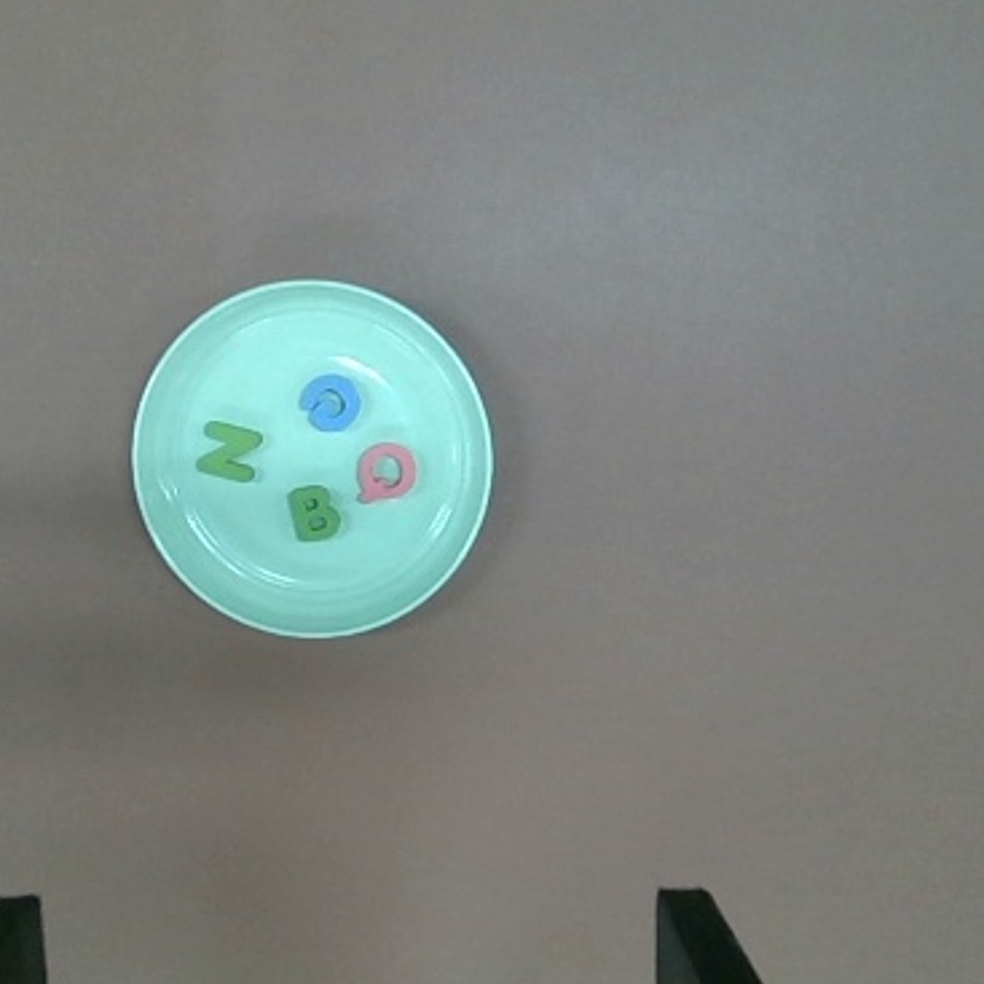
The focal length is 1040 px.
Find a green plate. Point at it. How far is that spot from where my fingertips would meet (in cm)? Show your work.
Where the fingertips would meet: at (350, 910), depth ≈ 16.4 cm
Green plate: at (309, 433), depth ≈ 59.1 cm
Ahead = object depth - fingertip depth = 59.1 - 16.4 = 42.7 cm
Right of the fingertips ≈ -5.1 cm
Down from the fingertips ≈ -11.6 cm
Total distance = √(ahead² + right² + down²) = √(42.7² + (-5.1)² + (-11.6)²) = 44.5 cm
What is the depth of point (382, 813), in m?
0.64
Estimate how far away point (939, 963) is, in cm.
64.7
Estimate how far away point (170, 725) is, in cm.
62.8
